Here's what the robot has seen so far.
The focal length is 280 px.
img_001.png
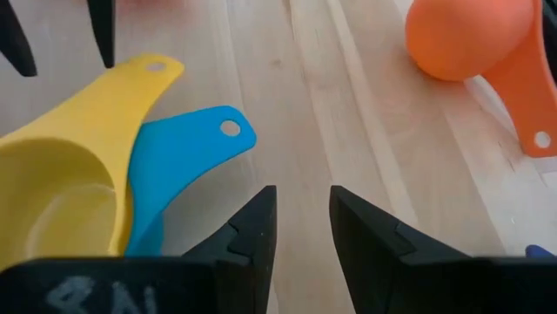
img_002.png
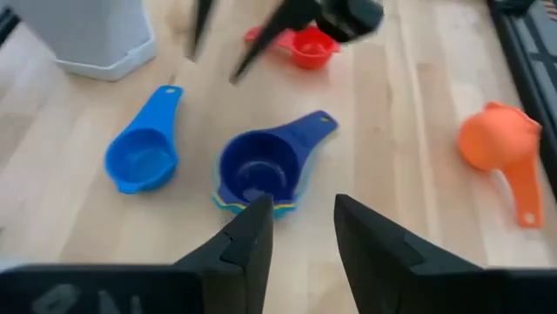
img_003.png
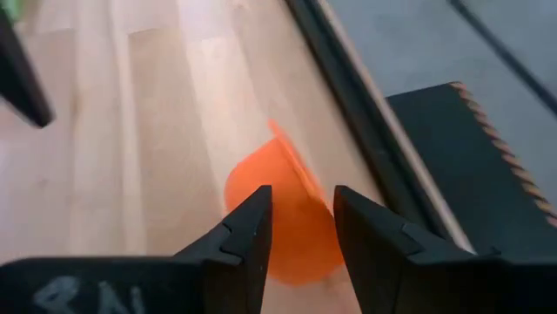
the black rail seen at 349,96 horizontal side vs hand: Right
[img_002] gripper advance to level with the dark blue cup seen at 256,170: 18.1 centimeters
